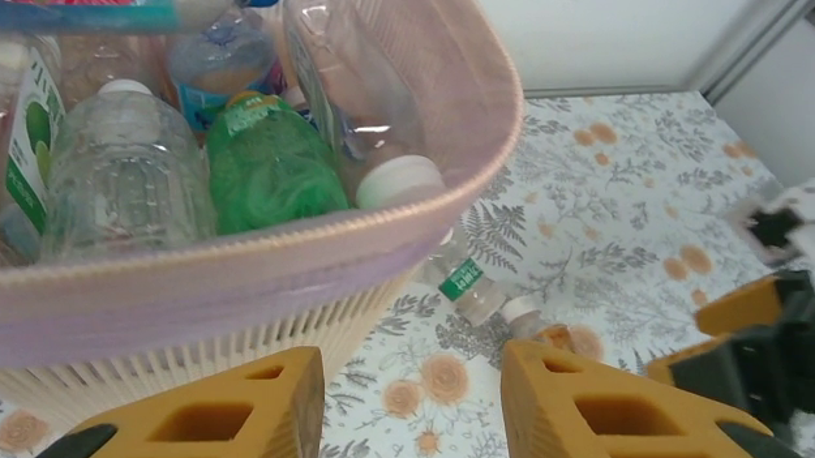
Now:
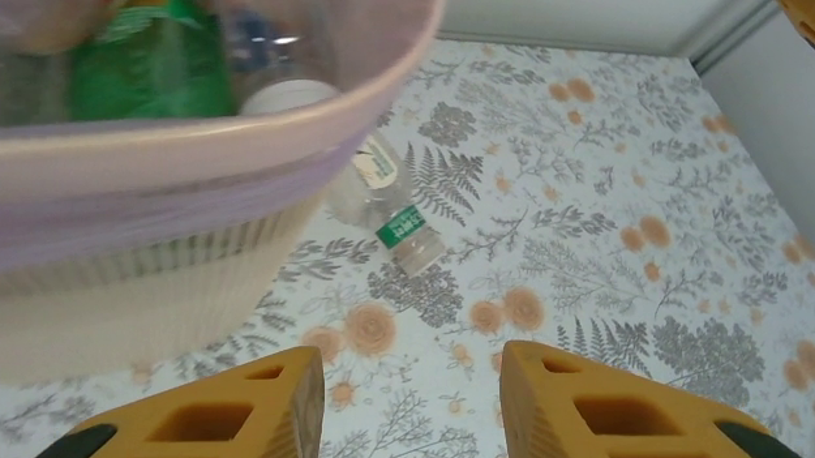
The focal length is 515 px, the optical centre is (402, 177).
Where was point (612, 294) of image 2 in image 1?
[664, 323]
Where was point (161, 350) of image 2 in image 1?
hidden
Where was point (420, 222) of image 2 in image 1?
[479, 273]
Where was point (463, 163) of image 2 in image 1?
[506, 214]
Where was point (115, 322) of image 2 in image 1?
hidden
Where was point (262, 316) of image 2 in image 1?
[346, 375]
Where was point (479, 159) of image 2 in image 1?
[520, 209]
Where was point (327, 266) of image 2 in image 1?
[398, 323]
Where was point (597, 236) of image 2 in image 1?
[642, 269]
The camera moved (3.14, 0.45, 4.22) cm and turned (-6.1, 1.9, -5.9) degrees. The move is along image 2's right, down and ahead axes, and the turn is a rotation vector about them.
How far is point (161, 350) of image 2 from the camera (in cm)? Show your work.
In image 1: hidden, so can't triangulate
Depth ~ 30.8 cm
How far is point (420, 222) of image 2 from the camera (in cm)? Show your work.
In image 1: (479, 273)
Lens distortion: small
Without the rotation = (479, 273) rotated by (6.1, -1.9, 5.9) degrees = (453, 223)
Disparity in x = 453 - 420 = 33 px
Pixels from centre = 453 - 402 = 51 px
Depth = (focal length * move right - pixels from centre * move ahead) / disparity = (515 * 3.14 - 51 * 4.22) / 33 = (1617.1 - 215.22) / 33 = 1401.88 / 33 = 42.5 cm
